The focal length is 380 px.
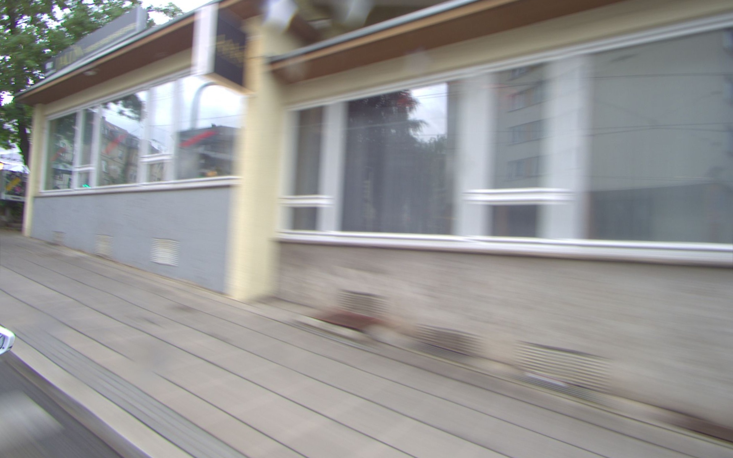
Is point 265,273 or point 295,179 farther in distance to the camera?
point 295,179

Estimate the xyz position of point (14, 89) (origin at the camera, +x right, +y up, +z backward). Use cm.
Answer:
(-1239, 505, -1319)

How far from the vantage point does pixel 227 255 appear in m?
6.51

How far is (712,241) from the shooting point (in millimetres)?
3912

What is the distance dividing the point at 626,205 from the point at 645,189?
0.25m

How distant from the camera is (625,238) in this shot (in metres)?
4.23

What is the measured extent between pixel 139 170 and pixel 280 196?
4.68m

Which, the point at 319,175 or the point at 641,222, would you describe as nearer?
the point at 641,222

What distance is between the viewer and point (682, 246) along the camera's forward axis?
3.93 metres

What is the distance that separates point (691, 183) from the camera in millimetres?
4014

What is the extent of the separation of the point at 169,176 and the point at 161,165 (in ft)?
1.50

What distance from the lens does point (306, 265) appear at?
246 inches

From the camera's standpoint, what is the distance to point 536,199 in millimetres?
4548

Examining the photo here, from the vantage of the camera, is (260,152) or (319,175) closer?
(260,152)

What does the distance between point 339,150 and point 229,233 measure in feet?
7.67

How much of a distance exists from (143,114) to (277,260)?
5726mm

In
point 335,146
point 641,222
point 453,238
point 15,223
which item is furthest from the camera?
point 15,223

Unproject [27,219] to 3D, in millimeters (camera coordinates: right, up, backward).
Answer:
(-10386, 583, -11495)

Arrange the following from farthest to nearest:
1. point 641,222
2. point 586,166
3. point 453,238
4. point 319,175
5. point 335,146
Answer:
point 319,175 > point 335,146 > point 453,238 > point 586,166 > point 641,222

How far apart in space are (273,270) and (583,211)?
4.84 metres

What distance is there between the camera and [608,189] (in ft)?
14.7

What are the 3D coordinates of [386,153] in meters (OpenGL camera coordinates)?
(0.29, 1.33, -6.08)

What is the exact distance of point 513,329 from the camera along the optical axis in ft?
14.7
